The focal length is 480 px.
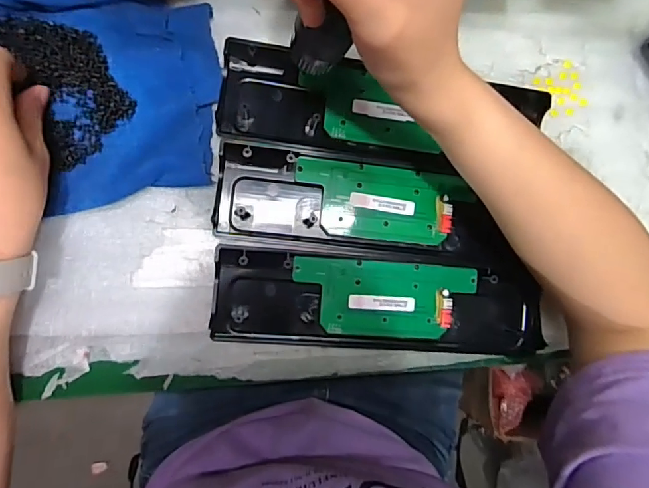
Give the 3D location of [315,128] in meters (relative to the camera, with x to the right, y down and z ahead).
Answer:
(-0.006, -0.086, 0.355)

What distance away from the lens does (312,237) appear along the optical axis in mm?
353

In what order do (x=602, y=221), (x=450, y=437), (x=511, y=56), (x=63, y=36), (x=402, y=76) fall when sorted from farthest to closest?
(x=450, y=437), (x=511, y=56), (x=63, y=36), (x=602, y=221), (x=402, y=76)

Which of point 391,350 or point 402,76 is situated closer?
point 402,76

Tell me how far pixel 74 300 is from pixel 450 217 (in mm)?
272

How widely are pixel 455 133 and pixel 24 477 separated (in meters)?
1.295

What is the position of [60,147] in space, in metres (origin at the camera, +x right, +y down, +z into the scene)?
(-0.180, -0.066, 0.329)

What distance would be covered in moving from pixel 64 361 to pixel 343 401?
292 mm

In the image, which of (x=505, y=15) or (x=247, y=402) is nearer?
(x=505, y=15)

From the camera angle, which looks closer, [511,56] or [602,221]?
[602,221]

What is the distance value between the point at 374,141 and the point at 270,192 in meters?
0.087

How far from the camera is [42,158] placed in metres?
0.289

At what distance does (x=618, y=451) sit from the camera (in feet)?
0.811

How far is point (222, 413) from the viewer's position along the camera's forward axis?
513 millimetres

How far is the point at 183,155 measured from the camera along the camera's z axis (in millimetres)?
339

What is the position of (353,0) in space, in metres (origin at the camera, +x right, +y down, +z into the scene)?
(0.011, -0.087, 0.171)

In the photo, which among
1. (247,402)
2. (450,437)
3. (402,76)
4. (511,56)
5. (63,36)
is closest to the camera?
(402,76)

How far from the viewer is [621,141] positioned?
0.387m

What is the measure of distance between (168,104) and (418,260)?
0.697ft

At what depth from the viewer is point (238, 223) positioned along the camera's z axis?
348mm

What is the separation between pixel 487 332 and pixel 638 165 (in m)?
0.189

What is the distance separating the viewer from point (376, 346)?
0.358 meters

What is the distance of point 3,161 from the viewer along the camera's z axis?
0.263 metres
